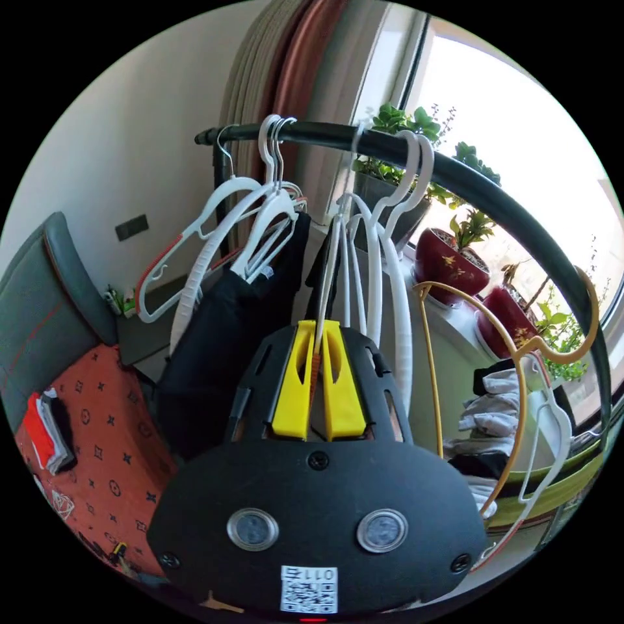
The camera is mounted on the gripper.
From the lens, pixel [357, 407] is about 64 millimetres away.
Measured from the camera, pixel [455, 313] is 441 millimetres away.
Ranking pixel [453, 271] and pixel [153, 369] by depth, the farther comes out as pixel [153, 369].
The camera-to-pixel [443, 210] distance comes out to 367 millimetres.
